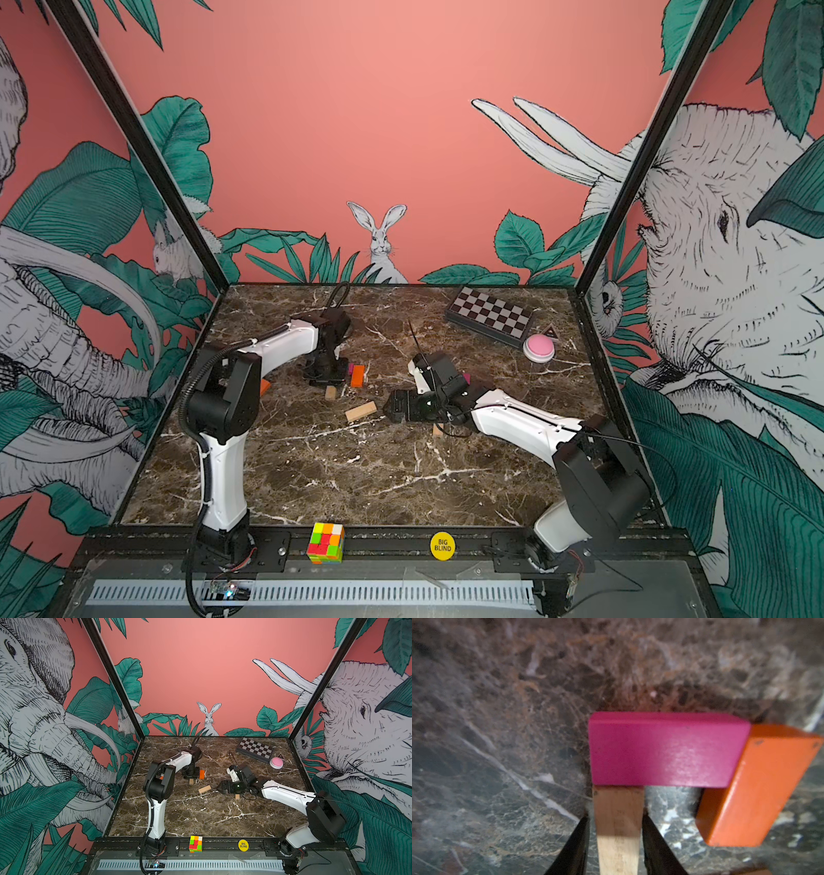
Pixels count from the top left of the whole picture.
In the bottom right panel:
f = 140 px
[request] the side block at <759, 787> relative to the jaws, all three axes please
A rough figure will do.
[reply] right: 6cm; up: 4cm; back: 1cm
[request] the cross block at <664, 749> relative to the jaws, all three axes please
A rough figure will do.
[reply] right: 2cm; up: 6cm; back: 1cm
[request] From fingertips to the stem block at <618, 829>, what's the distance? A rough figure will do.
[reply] 2cm
